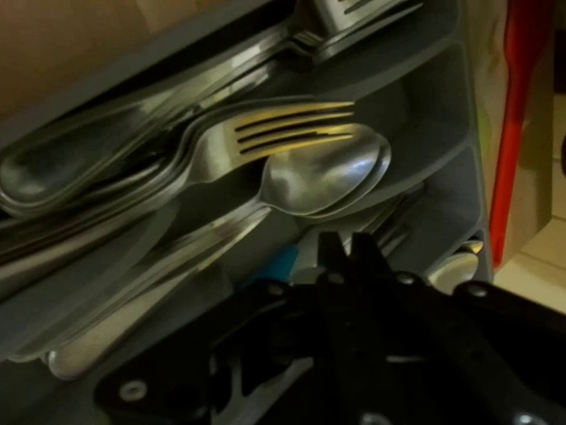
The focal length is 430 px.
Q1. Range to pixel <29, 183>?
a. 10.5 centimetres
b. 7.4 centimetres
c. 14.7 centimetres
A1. c

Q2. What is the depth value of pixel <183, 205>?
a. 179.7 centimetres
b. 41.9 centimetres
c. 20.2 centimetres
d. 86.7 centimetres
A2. c

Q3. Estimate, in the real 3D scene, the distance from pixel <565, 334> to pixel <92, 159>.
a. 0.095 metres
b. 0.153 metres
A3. b

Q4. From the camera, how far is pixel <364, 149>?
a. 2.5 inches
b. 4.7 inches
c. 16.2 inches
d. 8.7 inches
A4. d

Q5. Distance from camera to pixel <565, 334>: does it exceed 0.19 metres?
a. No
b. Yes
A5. a

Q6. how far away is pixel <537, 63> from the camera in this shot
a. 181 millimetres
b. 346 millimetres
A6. b

